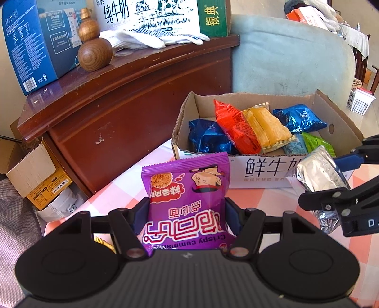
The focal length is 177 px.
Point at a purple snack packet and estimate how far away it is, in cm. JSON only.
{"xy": [187, 189], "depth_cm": 14.0}
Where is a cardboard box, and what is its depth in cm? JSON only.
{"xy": [260, 170], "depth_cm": 21.1}
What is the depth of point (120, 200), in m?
0.259
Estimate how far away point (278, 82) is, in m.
0.356
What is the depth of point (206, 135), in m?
0.238
